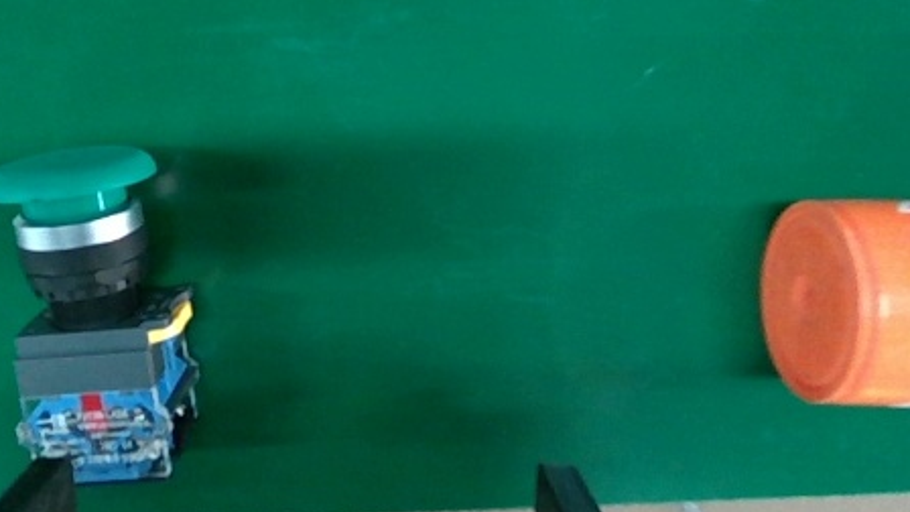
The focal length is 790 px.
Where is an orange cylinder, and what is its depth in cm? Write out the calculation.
Position in the image: (884, 295)
Edge pixels: (885, 202), (885, 405)
Apparent size = 405 - 202 = 203 px
Actual size ≈ 4.2 cm
Depth = focal length · actual size / apparent size = 790 · 4.2 / 203 = 16.3 cm
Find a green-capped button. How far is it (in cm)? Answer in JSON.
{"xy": [63, 185], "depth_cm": 17.1}
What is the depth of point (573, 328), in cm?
19.9
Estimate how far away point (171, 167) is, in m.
0.19
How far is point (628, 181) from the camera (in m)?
0.19
